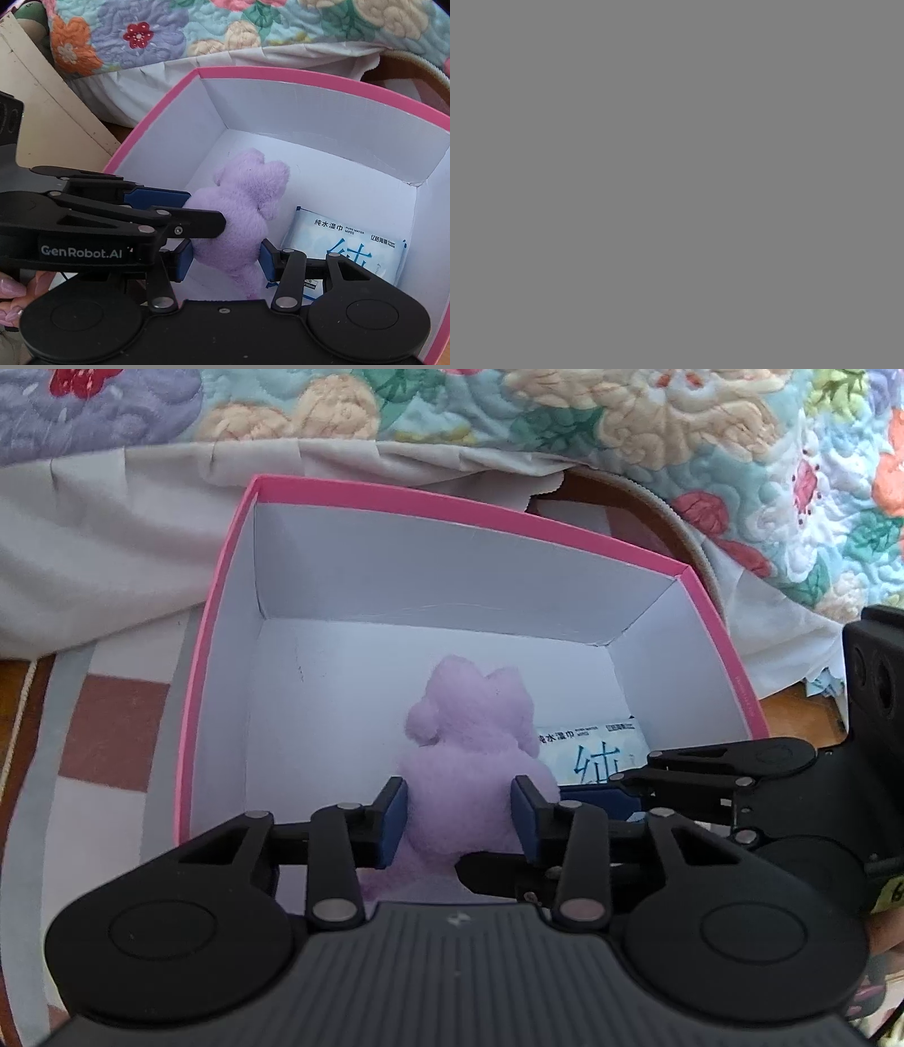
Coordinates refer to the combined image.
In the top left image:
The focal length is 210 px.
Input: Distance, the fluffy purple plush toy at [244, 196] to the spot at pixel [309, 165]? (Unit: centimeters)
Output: approx 12.5 centimetres
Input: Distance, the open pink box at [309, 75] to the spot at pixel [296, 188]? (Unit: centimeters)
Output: approx 12.0 centimetres
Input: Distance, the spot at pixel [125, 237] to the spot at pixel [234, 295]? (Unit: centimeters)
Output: approx 15.2 centimetres
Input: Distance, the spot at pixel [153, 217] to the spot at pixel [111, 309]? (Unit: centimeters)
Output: approx 5.4 centimetres
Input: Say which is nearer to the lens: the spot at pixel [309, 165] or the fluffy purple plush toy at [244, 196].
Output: The fluffy purple plush toy at [244, 196], by the look of it.
